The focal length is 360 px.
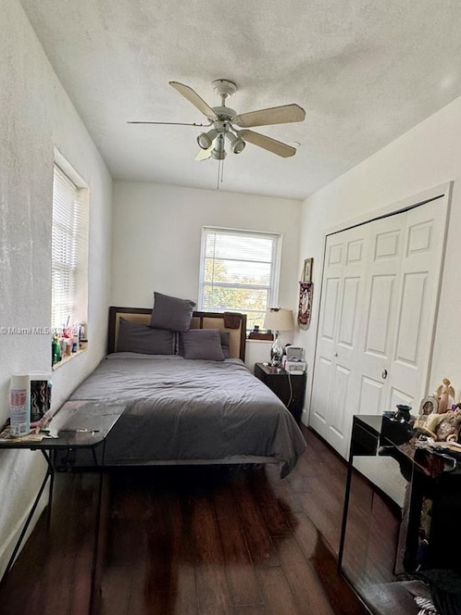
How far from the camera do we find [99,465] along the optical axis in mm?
2392

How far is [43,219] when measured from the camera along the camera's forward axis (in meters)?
2.07

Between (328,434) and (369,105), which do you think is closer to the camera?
(369,105)

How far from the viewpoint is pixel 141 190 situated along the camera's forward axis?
4.43 meters

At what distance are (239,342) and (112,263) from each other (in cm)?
177

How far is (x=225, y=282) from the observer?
4605 millimetres

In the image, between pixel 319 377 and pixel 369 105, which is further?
pixel 319 377

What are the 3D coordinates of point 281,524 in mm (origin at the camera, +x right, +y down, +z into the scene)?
(312, 1317, 2084)

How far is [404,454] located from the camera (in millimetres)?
1515

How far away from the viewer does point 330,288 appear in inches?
142

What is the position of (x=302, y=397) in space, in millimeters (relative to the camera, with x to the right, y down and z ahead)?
(826, 1042, 4026)

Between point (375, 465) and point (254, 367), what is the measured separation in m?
2.16

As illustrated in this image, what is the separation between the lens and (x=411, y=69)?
186cm

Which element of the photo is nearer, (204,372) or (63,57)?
(63,57)

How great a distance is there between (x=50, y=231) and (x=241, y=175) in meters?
2.17

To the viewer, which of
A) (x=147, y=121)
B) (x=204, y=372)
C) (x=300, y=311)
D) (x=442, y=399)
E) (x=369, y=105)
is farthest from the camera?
(x=300, y=311)

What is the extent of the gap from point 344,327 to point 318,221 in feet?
4.49

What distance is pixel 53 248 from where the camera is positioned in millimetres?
2570

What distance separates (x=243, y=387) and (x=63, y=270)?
1.67 metres

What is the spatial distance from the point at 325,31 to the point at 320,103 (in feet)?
1.96

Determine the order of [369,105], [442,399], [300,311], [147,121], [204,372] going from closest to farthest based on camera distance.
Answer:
[442,399], [369,105], [147,121], [204,372], [300,311]

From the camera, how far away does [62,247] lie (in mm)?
2821

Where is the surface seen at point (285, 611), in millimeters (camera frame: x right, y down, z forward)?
(242, 1334, 1482)
